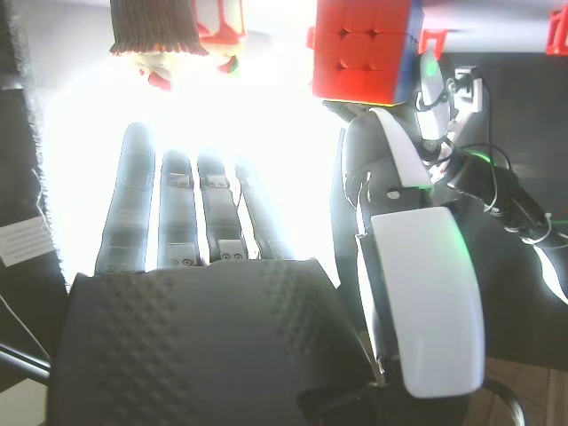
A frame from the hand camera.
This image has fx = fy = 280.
[request] The point at column 59, row 148 — depth, in centimeters?
[reply] Looks like 31.1cm.
[request] Which sits closer to the camera, the point at column 97, row 225 or the point at column 250, row 64, in this frame?
[reply] the point at column 97, row 225
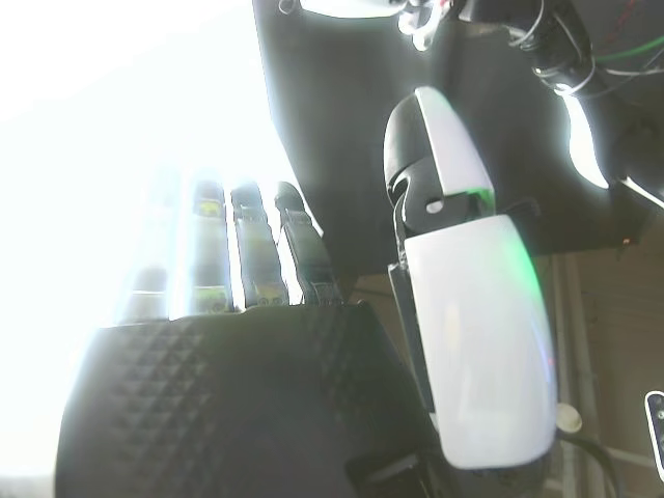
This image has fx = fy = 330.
[request] The point at column 443, row 84 — depth, in centimeters?
[reply] Looks like 74.6cm.
[request] Which sits closer to the camera, the point at column 610, row 241 or the point at column 625, row 455, in this frame?
[reply] the point at column 610, row 241
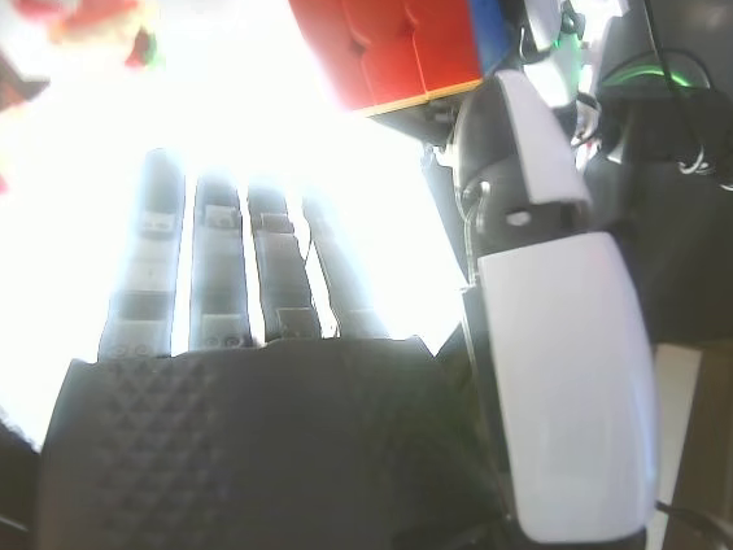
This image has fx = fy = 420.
[request] The point at column 13, row 151 — depth, in centimeters?
[reply] Looks like 15.0cm.
[request] Which sits closer to the camera, the point at column 17, row 151 or the point at column 21, row 392, in this frame?
[reply] the point at column 17, row 151
